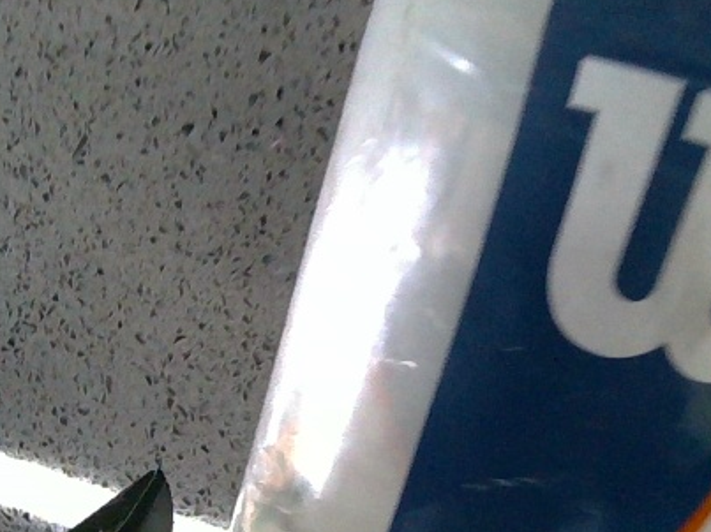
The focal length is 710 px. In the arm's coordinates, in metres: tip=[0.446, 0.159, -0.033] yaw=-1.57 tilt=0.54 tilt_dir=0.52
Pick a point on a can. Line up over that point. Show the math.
Can: at (611, 104)
Going straight down, the gripper lands at: (449, 495)
Offset right in the picture ≈ 0.020 m
Offset up in the picture ≈ 0.049 m
Picture right, in the arm's axes = (cos(yaw), sin(yaw)) = (cos(-1.57), sin(-1.57)) = (0.001, -1.000)
Picture up, in the arm's axes = (-sin(yaw), cos(yaw)) = (1.000, 0.001)
Move = offset right × picture right + offset up × picture up = 0.020 × (0.001, -1.000) + 0.049 × (1.000, 0.001) = (0.049, -0.020) m
New position = tip + move = (0.446, 0.159) + (0.049, -0.020) = (0.495, 0.139) m
Length of the move = √(0.049² + (-0.020)²) = 0.053 m
Lined up to begin with (within 0.02 m)? 0.053 ≥ 0.02, so no
